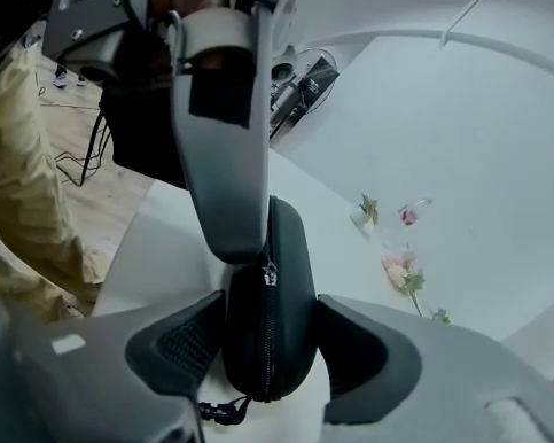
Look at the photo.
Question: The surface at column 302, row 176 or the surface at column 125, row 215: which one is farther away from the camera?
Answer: surface at column 125, row 215

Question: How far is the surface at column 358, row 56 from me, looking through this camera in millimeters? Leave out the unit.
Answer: 1410

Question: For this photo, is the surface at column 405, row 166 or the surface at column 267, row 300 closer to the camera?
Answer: surface at column 267, row 300

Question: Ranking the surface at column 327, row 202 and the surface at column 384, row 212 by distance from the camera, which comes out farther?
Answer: surface at column 384, row 212

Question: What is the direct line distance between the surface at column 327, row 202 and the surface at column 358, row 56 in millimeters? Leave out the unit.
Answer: 2242

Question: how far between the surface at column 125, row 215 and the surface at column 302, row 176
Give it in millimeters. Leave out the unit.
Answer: 983

